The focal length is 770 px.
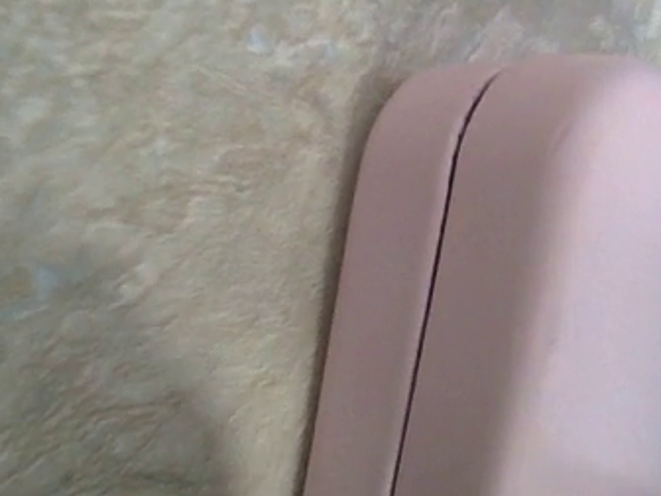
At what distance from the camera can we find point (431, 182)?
9.3 cm

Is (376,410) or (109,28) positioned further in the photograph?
(376,410)

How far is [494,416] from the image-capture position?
0.284 ft

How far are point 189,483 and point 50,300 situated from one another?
0.103 feet

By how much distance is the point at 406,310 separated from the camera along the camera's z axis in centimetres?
9.4

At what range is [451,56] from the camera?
11.5 cm

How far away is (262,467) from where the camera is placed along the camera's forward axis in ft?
0.332

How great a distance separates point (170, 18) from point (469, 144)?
0.036 metres

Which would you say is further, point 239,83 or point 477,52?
point 477,52

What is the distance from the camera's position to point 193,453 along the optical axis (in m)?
0.092

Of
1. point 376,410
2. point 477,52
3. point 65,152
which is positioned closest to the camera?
point 65,152

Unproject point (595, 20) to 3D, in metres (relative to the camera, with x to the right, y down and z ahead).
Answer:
(0.045, -0.039, 0.143)

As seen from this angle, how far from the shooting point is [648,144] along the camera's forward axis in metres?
0.094

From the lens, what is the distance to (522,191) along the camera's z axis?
87 mm

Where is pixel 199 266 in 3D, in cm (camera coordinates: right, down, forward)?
(-1.5, 0.2, 8.8)

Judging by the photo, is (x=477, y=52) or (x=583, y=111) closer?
(x=583, y=111)

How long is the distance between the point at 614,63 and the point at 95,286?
0.063 m

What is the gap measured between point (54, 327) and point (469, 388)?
4.6cm

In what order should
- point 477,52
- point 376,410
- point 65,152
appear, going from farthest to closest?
point 477,52 > point 376,410 > point 65,152

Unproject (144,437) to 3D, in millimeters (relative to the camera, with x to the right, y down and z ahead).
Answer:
(-22, 22, 86)

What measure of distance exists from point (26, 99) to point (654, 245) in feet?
0.247

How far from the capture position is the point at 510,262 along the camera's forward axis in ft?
0.284

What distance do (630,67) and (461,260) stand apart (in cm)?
2.9
